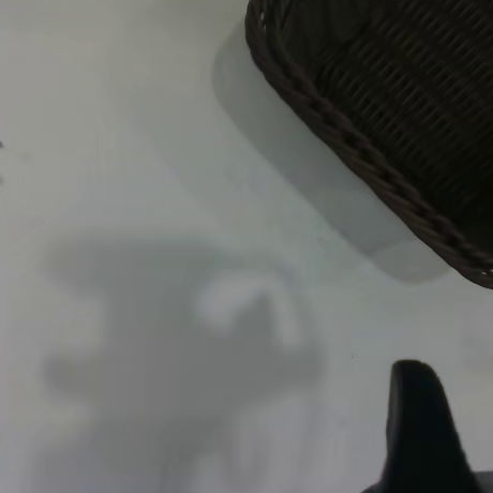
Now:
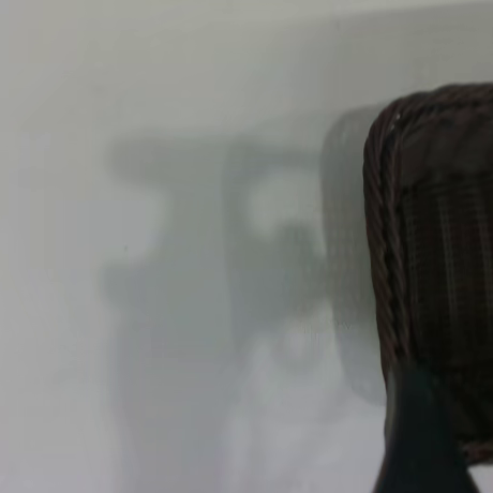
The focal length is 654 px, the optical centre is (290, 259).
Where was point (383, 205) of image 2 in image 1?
moved
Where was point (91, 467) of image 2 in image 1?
[123, 161]
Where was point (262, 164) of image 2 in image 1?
out of view
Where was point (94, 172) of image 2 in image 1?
out of view
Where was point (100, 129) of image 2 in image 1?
out of view
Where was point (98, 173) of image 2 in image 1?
out of view
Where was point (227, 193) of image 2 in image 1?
out of view
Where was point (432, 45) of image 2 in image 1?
out of view
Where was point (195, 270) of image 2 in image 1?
out of view
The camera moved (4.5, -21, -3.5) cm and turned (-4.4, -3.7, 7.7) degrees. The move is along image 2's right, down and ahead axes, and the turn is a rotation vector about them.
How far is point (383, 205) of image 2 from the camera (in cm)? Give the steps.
Same point in image 1: it moved, so can't triangulate
Depth by eye ≈ 33.5 cm
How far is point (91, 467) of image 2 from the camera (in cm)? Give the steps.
Same point in image 1: (123, 161)
Lens distortion: small
Without the rotation = (123, 161) rotated by (4.4, 3.7, -7.7) degrees = (150, 132)
Parallax in y = 132 - 467 = -335 px
Pixels from centre = 132 - 259 = -127 px
Depth = (focal length · move down - pixels from centre · move ahead) / parallax = (654 · (-21) - (-127) · (-3.5)) / (-335) = (-13734 - 444.5) / (-335) = -14178.5 / (-335) = 42.3 cm
